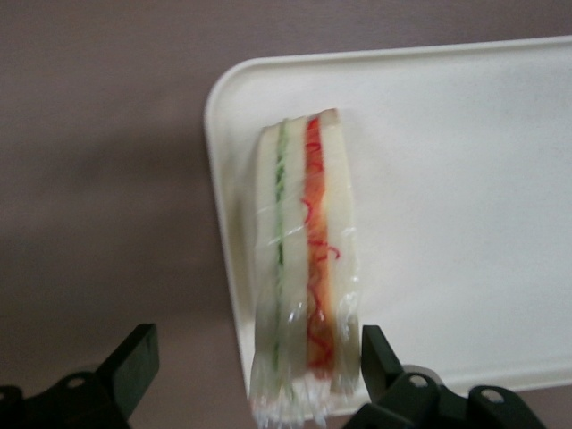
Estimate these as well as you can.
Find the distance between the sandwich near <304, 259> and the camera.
I'd estimate 13.9 cm.

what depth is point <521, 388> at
Close to 29.8 cm.

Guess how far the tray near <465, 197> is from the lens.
Looks like 23.6 cm.

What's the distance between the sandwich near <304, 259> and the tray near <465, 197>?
About 15.3 cm.

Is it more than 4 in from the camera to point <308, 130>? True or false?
true

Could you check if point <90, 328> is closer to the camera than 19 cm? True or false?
false

